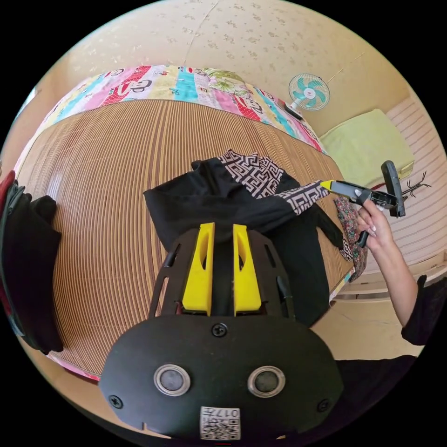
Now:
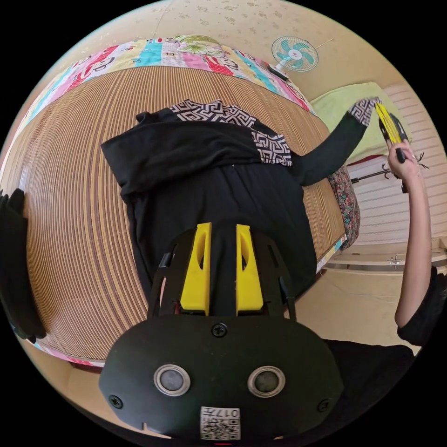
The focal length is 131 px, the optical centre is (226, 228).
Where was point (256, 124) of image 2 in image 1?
[283, 175]
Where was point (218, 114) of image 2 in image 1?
[256, 168]
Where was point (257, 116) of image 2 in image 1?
[283, 166]
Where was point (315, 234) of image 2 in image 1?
[328, 270]
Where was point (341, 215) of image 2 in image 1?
[350, 250]
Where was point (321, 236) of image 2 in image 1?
[333, 271]
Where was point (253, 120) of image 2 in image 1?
[281, 172]
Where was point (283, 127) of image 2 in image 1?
[302, 174]
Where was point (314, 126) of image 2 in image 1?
[325, 166]
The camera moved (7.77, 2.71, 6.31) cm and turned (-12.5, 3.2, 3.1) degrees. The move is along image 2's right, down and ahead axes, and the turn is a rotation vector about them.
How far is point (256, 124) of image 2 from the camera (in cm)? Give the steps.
Same point in image 1: (283, 175)
Lens distortion: too large to triangulate
Depth by eye ≈ 31.8 cm
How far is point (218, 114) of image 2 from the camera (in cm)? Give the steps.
Same point in image 1: (256, 168)
Lens distortion: too large to triangulate
Depth by eye ≈ 26.3 cm
